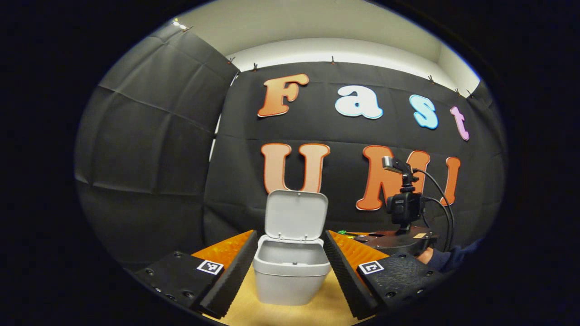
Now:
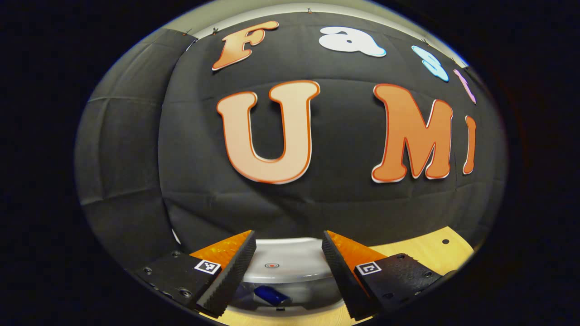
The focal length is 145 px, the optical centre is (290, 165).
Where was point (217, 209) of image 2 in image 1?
[247, 219]
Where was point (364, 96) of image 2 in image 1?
[357, 154]
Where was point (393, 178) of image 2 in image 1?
[371, 208]
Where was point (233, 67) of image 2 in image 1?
[274, 118]
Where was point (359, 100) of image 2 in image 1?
[353, 157]
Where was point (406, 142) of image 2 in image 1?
[382, 185]
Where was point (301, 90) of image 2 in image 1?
[318, 150]
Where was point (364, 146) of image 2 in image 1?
[352, 187]
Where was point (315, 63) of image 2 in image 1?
[330, 129]
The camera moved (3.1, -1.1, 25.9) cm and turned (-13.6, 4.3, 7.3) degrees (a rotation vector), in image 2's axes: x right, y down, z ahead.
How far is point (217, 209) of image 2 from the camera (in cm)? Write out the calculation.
Match in image 1: (247, 219)
Lens distortion: too large to triangulate
Estimated depth: about 49.1 cm
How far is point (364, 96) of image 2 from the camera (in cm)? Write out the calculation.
Match in image 1: (357, 154)
Lens distortion: too large to triangulate
Estimated depth: about 31.7 cm
